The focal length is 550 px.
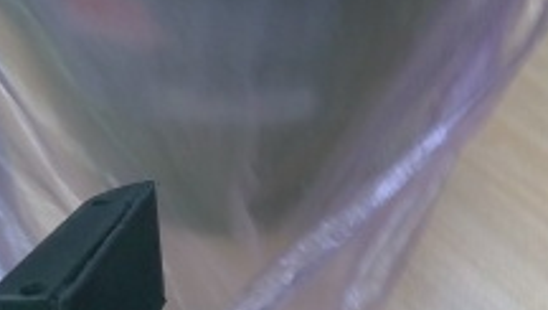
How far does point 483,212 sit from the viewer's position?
0.23m

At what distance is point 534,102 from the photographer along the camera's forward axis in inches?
10.98

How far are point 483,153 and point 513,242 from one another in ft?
0.17

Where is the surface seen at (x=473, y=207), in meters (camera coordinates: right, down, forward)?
(0.087, 0.023, 0.234)

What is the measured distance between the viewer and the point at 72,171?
0.25 metres

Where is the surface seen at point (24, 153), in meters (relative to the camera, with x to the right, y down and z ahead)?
(-0.112, 0.000, 0.257)

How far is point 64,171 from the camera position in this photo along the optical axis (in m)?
0.25

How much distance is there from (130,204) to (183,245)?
13.7cm

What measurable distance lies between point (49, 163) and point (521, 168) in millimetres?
215

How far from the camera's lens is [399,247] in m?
0.22

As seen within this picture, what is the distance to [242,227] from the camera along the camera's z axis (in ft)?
0.78

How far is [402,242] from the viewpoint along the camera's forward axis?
219 mm

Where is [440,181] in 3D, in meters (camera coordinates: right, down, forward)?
(0.075, 0.012, 0.242)

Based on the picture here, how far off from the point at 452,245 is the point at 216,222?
0.325 ft

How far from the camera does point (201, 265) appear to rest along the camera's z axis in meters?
0.22

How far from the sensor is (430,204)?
0.23 meters
